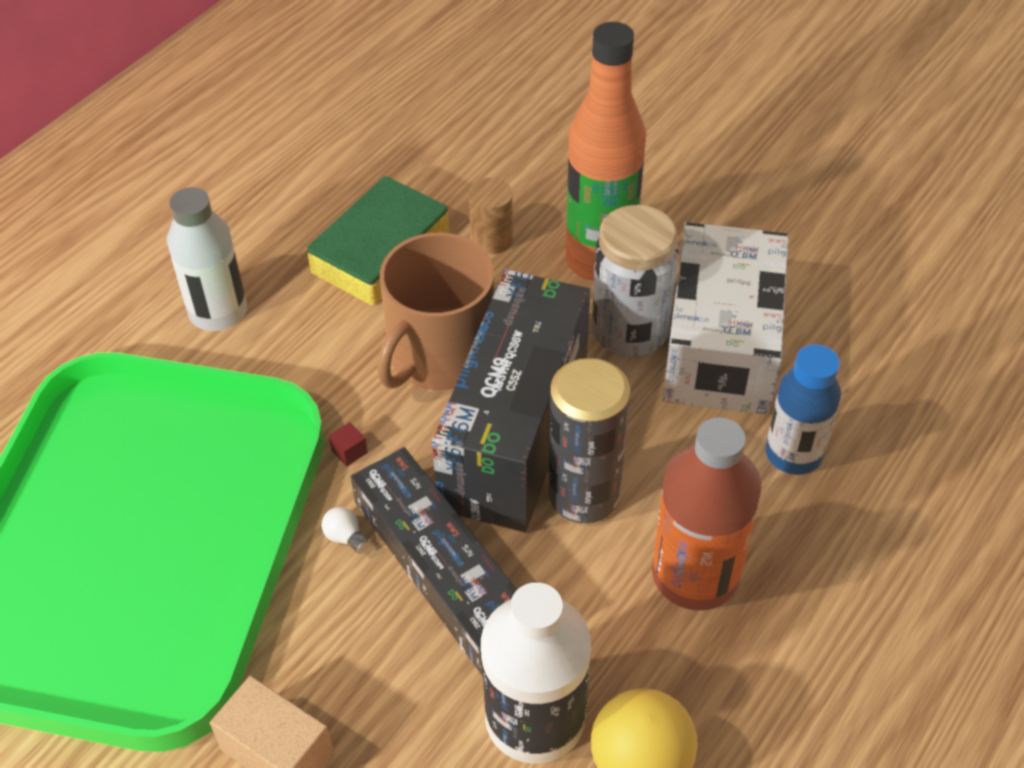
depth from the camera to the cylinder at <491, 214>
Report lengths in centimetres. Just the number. 114.7
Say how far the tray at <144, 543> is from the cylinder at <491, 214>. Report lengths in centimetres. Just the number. 38.6
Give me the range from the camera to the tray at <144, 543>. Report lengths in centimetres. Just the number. 100.3
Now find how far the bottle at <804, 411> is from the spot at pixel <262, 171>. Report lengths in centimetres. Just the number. 55.3
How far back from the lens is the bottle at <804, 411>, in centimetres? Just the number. 98.0
